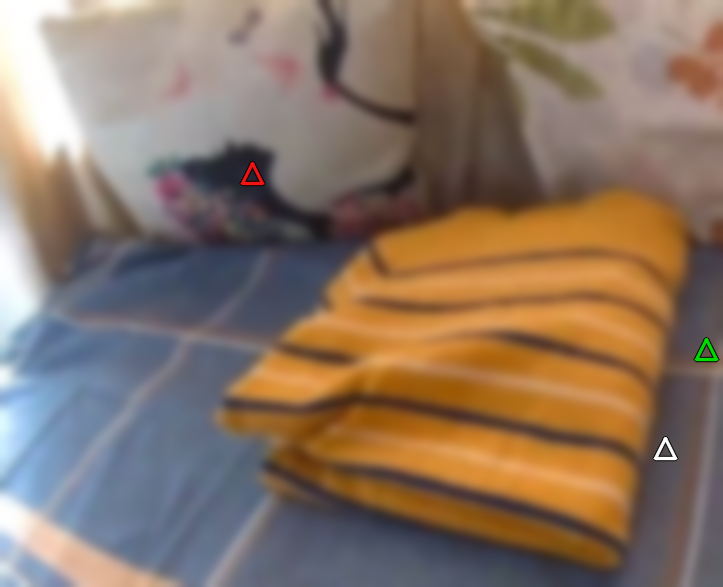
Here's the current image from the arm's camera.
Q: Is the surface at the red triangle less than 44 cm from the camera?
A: no
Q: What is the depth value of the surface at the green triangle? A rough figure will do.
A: 32 cm
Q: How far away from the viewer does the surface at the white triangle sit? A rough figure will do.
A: 27 cm
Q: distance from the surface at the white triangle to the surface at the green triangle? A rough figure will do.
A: 8 cm
